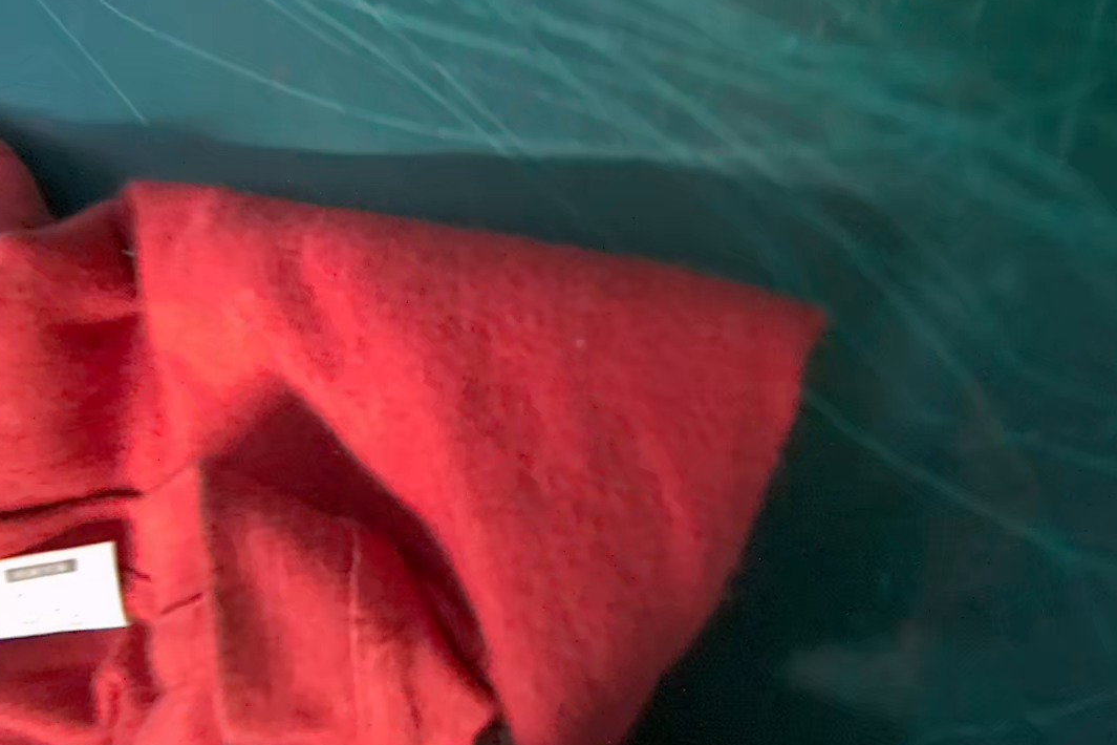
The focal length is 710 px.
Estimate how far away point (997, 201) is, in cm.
7.6
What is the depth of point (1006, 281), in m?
0.077
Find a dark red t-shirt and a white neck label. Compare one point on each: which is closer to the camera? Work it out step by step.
Dark red t-shirt: pixel (388, 391), depth ≈ 8.8 cm
White neck label: pixel (47, 592), depth ≈ 12.7 cm
Compare the depths: 8.8 < 12.7
Closer: dark red t-shirt
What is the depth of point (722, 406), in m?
0.079
